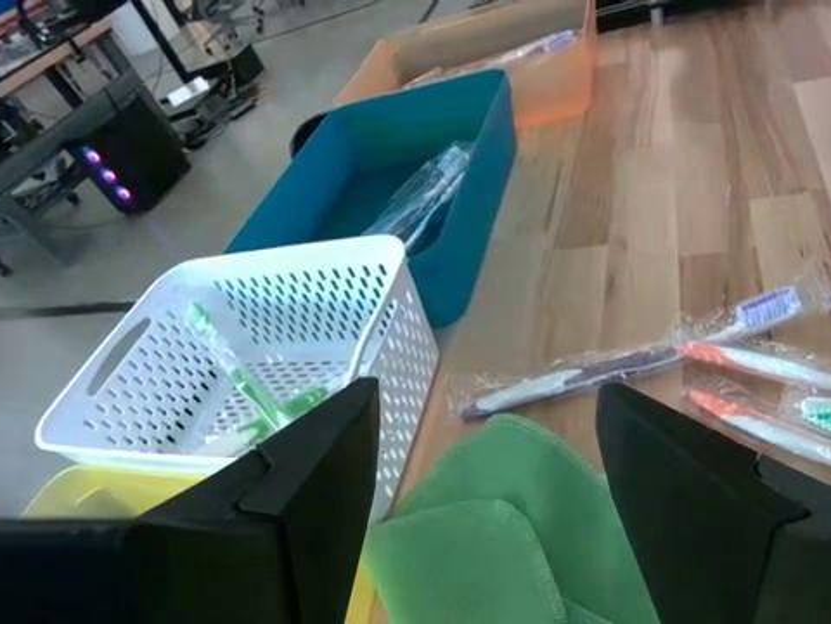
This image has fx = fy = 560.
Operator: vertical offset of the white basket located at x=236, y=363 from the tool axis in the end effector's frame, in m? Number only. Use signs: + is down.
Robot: 0.095
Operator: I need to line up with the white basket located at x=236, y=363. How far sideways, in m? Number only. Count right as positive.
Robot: -0.146
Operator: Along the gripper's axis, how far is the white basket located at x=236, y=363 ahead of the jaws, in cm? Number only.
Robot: 23.1
